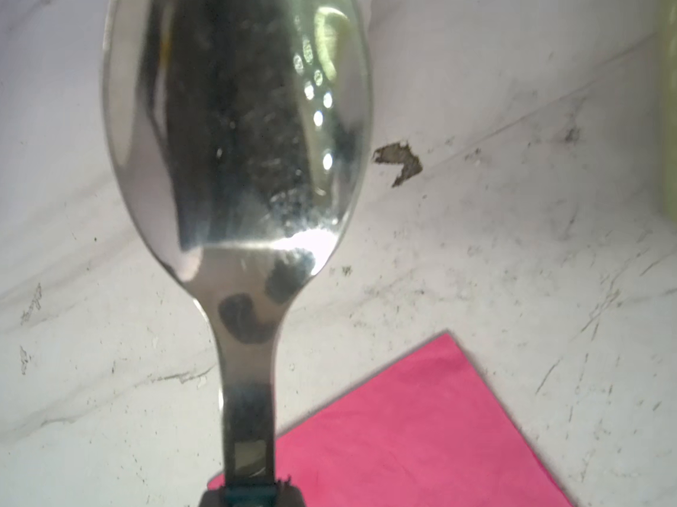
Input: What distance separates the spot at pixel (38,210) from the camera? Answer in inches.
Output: 14.5in
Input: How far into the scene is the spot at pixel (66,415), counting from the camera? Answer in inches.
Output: 12.6in
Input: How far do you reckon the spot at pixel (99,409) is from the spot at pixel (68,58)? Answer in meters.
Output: 0.346m
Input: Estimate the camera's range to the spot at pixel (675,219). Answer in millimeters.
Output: 230mm
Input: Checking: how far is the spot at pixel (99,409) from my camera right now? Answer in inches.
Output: 12.2in
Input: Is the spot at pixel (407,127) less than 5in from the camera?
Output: no
